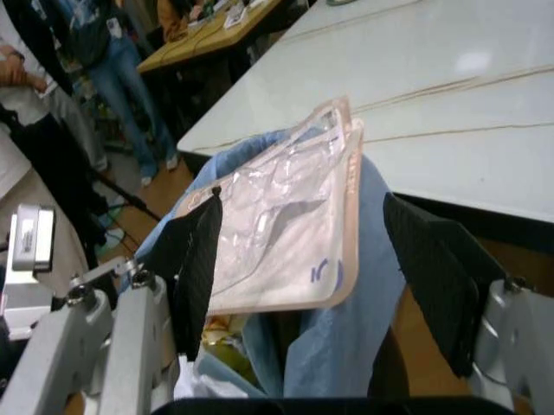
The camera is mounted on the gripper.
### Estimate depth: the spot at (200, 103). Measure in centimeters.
254.3 centimeters

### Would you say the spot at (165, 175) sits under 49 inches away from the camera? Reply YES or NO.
NO

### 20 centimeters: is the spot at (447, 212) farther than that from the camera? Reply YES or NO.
YES

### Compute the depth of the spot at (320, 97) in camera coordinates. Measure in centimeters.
52.3 centimeters

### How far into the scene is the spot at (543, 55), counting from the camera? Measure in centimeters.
34.6 centimeters

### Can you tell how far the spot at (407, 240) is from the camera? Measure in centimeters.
11.7 centimeters

